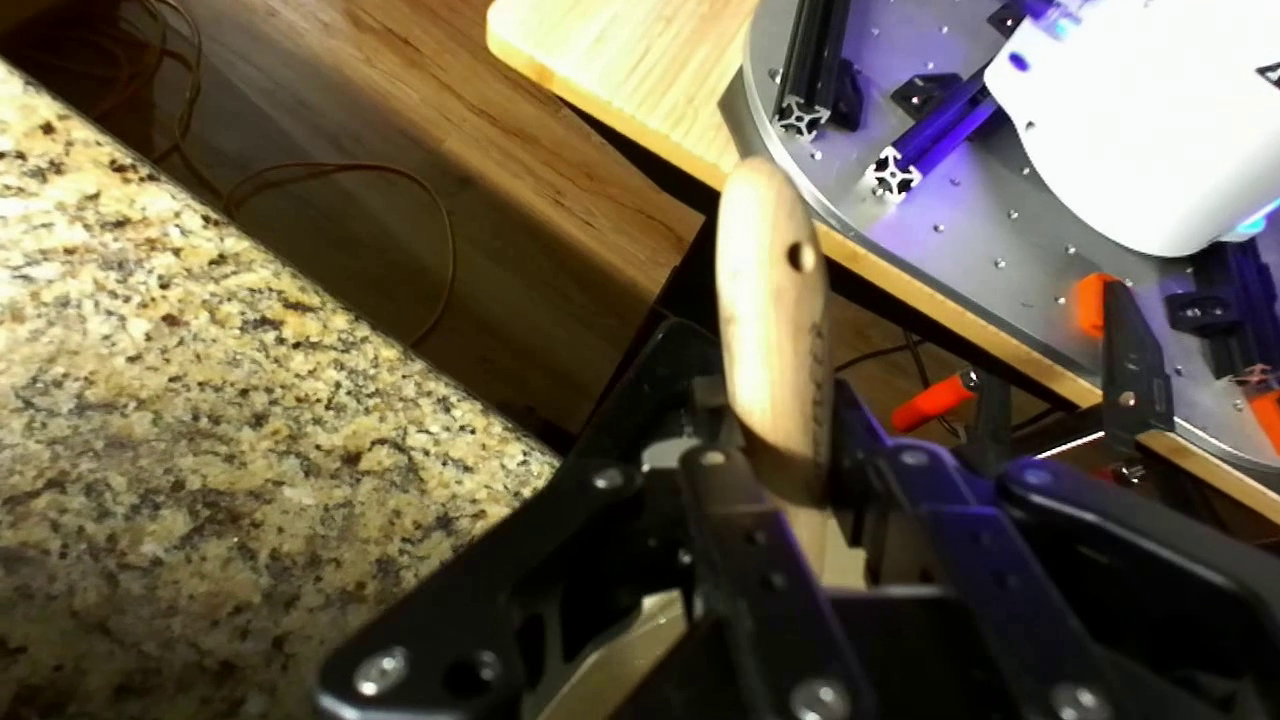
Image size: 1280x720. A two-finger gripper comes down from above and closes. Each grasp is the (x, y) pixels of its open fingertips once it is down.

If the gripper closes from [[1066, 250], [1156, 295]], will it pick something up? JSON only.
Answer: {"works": false, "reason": "misses"}

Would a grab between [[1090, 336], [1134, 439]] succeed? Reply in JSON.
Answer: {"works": false, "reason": "finger_hits_object"}

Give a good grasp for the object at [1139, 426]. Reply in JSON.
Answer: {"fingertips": [[1088, 428], [1144, 442]]}

